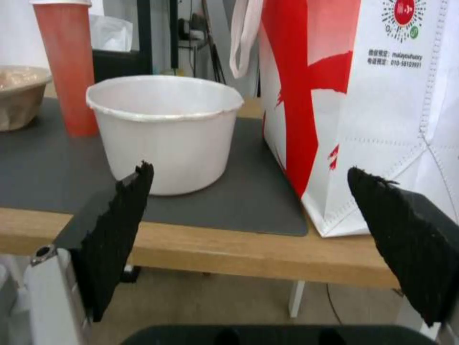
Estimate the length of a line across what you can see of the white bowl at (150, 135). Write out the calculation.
Real size ≈ 18.2 cm
Endpoints: (101, 135), (232, 135)
Apparent size = 232 − 101 = 131 px
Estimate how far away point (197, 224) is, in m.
0.295
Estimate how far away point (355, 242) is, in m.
0.291
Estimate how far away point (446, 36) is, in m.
0.229
